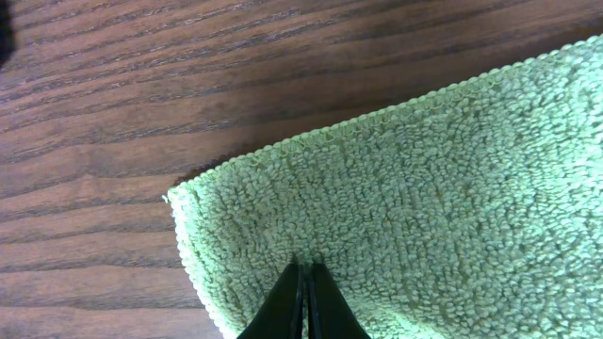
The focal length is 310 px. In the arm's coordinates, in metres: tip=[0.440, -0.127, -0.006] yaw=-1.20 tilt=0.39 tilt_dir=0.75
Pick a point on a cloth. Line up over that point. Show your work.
Cloth: at (424, 189)
Where the gripper would land: (300, 275)
Offset right in the image ≈ 0.036 m
Offset up in the image ≈ 0.029 m
Image right, in the arm's axes = (cos(yaw), sin(yaw)) = (cos(-1.20), sin(-1.20)) = (0.362, -0.932)
Image up, in the arm's axes = (-sin(yaw), cos(yaw)) = (0.932, 0.362)
Move = offset right × image right + offset up × image up = 0.036 × (0.362, -0.932) + 0.029 × (0.932, 0.362) = (0.040, -0.023) m
Goal = tip + move = (0.440, -0.127) + (0.040, -0.023) = (0.480, -0.150) m
Distance to move = √(0.040² + (-0.023)²) = 0.046 m
Lined up before the move (within 0.02 m)? 0.046 ≥ 0.02, so no
